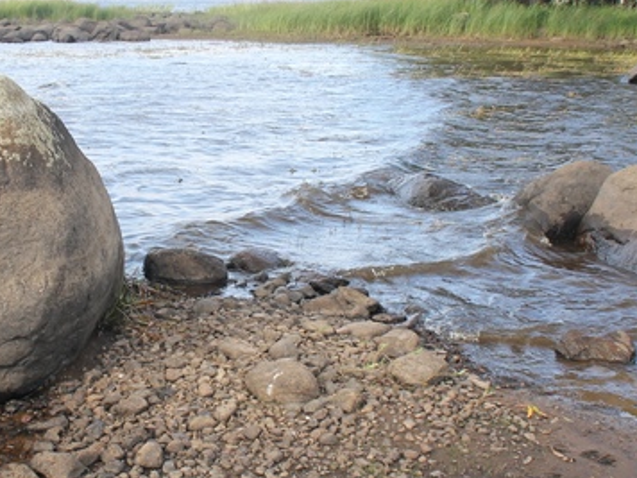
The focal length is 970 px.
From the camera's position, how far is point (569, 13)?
40.2m

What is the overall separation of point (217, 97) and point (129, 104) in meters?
2.63

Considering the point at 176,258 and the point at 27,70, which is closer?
the point at 176,258

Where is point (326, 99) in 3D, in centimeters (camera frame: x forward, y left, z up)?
(2462, -18, 354)

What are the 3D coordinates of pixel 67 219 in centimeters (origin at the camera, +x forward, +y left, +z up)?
(634, 168, 13)

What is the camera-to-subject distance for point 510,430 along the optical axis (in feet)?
19.7

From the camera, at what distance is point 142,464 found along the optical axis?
17.7 ft

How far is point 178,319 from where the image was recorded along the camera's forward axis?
7.66 m

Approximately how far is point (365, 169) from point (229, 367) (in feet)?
28.2

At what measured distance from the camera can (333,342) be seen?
7199 millimetres

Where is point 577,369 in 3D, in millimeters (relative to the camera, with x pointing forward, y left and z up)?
(7227, -1847, -941)

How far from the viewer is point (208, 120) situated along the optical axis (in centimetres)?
2060

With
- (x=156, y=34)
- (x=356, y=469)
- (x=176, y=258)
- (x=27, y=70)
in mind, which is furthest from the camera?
(x=156, y=34)

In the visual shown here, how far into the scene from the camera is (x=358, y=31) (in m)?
46.3

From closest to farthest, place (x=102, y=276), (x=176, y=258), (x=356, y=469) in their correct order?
(x=356, y=469) → (x=102, y=276) → (x=176, y=258)

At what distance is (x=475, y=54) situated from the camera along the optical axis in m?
36.3

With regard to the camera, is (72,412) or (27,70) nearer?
(72,412)

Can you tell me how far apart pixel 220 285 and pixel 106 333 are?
193 centimetres

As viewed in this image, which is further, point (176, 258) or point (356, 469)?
point (176, 258)

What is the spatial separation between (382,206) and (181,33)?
4488 cm

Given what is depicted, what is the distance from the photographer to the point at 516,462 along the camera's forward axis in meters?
5.66

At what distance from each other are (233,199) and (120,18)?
51.3 metres

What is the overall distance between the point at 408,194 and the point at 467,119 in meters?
8.01
